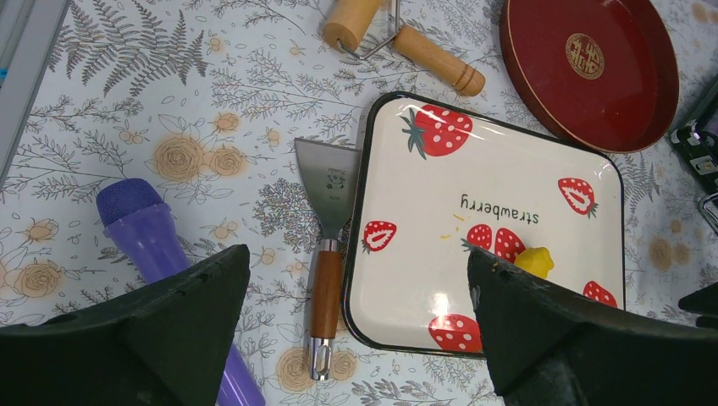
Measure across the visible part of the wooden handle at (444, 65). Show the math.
Real size ≈ 11.4 cm
Endpoints: (398, 34), (480, 90)
Size in pixels = √((480 − 398)² + (90 − 34)²) = 99 px
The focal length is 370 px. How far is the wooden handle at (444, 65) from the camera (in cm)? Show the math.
Distance from the camera = focal length × real size / size in pixels = 370 × 11.4 / 99 = 42.6 cm
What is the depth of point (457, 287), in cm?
38.7
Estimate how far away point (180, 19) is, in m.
0.348
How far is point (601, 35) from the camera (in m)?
0.526
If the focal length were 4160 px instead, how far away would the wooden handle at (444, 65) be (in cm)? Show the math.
Distance from the camera = focal length × real size / size in pixels = 4160 × 11.4 / 99 = 479.0 cm
